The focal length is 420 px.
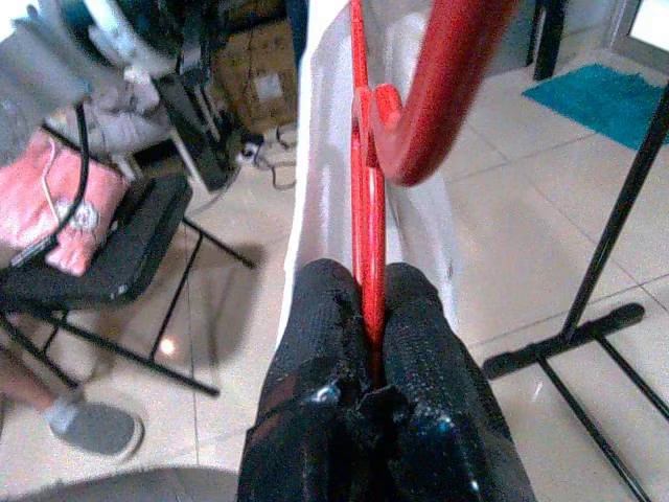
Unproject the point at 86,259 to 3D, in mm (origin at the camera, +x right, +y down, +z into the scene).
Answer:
(-520, 27, 865)

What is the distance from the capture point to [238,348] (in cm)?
108.0

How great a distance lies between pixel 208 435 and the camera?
0.956 m

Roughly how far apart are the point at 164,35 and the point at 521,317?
929 millimetres

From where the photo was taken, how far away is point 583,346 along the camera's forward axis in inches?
34.73

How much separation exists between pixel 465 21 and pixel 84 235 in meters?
0.978

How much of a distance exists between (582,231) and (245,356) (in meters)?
0.908

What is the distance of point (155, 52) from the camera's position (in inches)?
8.39

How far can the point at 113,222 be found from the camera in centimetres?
92.9

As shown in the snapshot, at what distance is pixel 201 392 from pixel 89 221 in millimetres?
482

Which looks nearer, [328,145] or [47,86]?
[328,145]

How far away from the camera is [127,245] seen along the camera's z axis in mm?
883

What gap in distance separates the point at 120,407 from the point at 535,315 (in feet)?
3.455

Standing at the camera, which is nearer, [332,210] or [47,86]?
[332,210]

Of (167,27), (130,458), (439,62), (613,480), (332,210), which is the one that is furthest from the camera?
(130,458)

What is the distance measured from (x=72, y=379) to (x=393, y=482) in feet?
4.459

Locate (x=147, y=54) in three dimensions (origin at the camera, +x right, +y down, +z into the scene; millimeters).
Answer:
(-96, -98, 212)

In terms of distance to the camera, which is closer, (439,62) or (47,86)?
(439,62)

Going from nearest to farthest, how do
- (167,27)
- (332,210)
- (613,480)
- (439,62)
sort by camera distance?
(439,62) → (332,210) → (167,27) → (613,480)

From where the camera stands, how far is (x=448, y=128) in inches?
2.18

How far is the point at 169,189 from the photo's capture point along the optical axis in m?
0.981

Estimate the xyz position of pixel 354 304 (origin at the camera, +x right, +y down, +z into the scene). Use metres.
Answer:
(0.003, 0.010, 0.074)

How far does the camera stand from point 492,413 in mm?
62
